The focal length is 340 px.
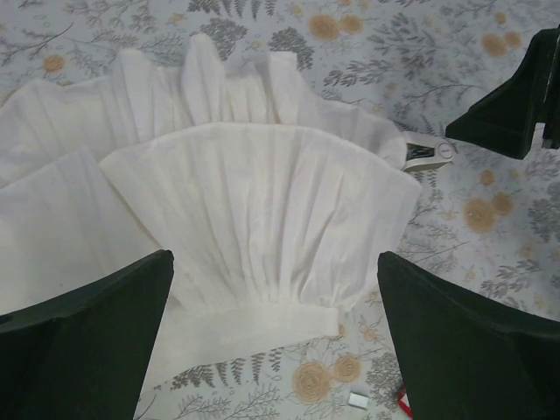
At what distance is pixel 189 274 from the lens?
0.301m

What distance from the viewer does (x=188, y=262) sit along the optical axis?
303 mm

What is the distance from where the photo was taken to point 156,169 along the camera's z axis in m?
0.321

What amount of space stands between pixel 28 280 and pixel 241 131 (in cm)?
23.1

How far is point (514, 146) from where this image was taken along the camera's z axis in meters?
0.301

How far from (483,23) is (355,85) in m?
0.248

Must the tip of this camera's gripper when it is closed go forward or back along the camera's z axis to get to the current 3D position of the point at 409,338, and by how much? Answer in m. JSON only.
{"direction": "back", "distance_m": 0.034}

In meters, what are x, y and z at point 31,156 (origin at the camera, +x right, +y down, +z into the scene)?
(-0.244, -0.057, 0.326)

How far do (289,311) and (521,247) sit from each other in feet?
1.057

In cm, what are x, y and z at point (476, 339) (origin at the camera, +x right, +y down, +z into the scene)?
(4.3, 2.8, 7.5)

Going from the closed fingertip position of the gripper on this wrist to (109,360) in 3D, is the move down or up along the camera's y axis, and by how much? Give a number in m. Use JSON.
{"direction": "down", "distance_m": 0.023}

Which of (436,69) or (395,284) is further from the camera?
(436,69)

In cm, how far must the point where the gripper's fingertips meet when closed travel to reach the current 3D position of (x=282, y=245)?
18.4

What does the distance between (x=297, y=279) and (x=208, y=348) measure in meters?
0.103

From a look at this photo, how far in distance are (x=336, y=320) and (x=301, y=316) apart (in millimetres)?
39

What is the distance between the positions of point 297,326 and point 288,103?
0.763 feet

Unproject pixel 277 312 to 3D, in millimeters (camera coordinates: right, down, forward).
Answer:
(-4, 94, 326)

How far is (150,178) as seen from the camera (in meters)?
0.316

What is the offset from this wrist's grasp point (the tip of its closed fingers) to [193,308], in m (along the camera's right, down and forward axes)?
(-0.074, 0.064, 0.151)

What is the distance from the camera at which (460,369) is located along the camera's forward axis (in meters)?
0.082

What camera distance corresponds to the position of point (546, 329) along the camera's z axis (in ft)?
0.218

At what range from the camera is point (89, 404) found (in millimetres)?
86

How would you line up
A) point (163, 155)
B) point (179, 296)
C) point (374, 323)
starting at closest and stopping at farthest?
point (179, 296)
point (163, 155)
point (374, 323)

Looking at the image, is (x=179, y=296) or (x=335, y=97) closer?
(x=179, y=296)

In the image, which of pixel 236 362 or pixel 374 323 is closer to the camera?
pixel 236 362

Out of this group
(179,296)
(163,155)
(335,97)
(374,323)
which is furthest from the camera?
(335,97)

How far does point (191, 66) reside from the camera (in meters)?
0.343
